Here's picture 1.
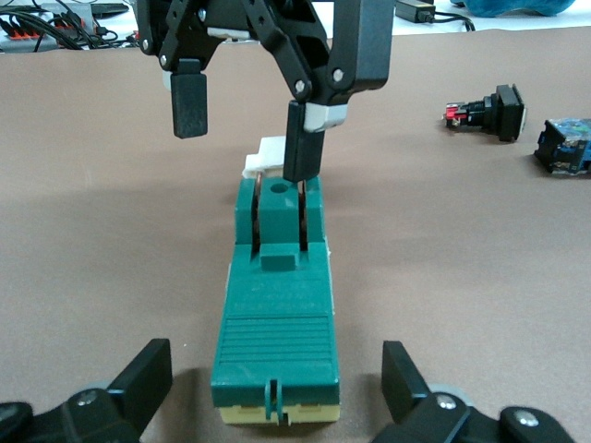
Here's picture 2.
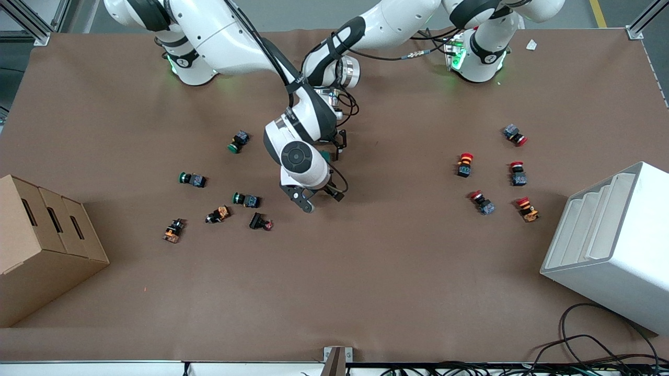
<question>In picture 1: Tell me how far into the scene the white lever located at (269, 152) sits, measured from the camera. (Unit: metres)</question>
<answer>Its depth is about 0.194 meters.</answer>
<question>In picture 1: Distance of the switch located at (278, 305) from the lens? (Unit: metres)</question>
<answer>Roughly 0.136 meters.</answer>
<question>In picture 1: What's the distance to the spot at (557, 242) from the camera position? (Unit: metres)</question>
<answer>0.206 meters from the camera.</answer>
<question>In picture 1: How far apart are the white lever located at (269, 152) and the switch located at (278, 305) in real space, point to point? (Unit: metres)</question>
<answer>About 0.091 meters apart.</answer>
